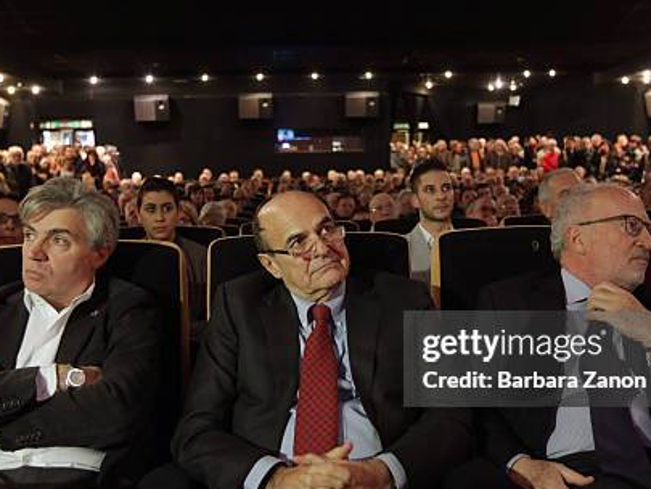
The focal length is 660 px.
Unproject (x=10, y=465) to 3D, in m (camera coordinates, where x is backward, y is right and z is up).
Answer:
(-1.72, -0.83, -0.58)

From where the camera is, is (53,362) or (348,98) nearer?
(53,362)

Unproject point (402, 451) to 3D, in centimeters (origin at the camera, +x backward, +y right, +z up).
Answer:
(-163, 19, -51)

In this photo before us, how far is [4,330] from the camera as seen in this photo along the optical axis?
1909mm

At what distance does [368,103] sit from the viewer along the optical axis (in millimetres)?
17517

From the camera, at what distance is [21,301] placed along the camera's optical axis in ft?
6.46

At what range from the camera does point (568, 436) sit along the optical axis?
1.75 metres

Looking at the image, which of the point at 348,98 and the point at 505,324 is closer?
the point at 505,324

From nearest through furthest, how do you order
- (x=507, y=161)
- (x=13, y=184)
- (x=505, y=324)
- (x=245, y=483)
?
(x=245, y=483) < (x=505, y=324) < (x=13, y=184) < (x=507, y=161)

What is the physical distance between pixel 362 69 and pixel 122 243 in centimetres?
1524

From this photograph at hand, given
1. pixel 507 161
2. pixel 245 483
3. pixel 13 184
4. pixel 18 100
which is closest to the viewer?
pixel 245 483

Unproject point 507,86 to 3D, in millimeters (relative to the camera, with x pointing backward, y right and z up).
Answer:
(-19152, 5238, 4570)

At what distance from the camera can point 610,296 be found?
165 centimetres

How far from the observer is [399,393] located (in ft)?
5.81

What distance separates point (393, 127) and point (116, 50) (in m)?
8.00

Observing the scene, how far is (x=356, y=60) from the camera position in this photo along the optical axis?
15146 millimetres

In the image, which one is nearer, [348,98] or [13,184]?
[13,184]

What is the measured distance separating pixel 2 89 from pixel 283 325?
18567 mm

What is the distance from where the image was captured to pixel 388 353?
70.5 inches

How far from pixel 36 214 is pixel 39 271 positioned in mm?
171

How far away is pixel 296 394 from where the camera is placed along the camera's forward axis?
175 cm

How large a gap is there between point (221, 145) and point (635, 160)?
10219mm

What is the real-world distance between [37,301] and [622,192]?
1749mm
